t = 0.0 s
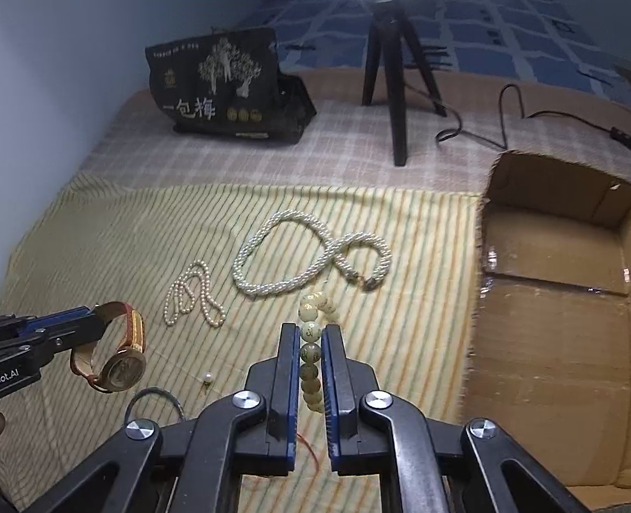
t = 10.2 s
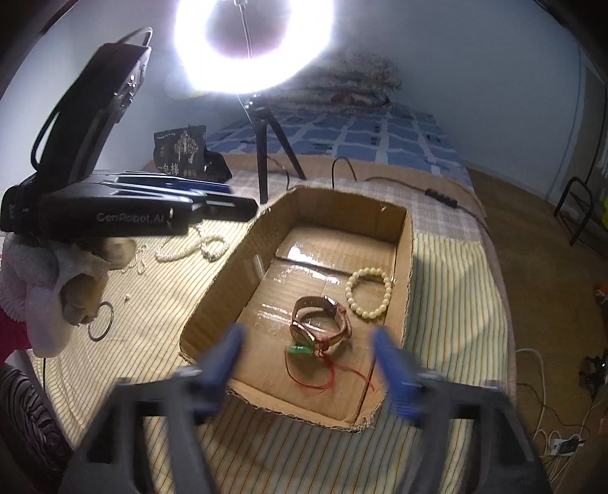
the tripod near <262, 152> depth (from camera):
38.4 cm
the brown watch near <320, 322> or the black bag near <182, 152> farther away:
the black bag
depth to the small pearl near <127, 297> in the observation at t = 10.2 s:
28.3 cm
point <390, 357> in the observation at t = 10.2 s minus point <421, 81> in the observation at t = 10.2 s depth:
-89.3 cm
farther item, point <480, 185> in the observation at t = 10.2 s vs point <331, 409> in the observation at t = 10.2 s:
point <480, 185> in the observation at t = 10.2 s
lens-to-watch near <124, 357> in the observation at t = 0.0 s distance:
17.4 cm
